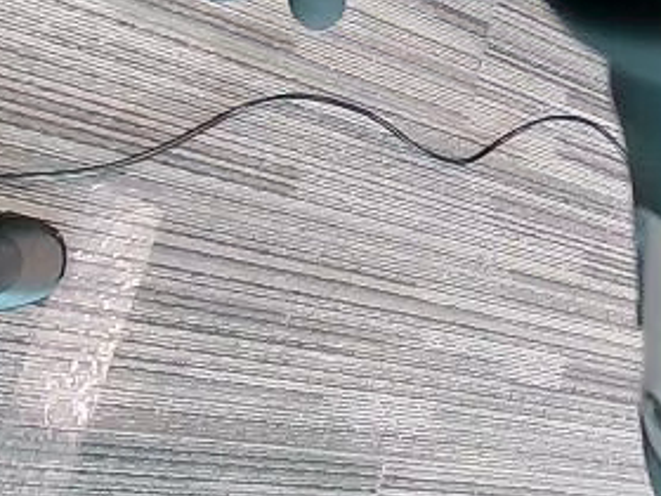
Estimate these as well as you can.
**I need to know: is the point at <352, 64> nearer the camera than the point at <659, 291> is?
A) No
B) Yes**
A

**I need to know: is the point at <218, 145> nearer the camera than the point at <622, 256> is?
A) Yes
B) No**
A

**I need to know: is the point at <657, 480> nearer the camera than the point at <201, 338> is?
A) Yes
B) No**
A

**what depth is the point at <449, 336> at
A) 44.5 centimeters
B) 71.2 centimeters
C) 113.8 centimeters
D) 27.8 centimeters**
B

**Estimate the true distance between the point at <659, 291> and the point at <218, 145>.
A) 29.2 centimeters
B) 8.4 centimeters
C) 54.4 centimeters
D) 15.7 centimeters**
C

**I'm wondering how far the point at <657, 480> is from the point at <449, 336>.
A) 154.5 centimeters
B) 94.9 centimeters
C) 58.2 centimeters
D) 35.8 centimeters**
C

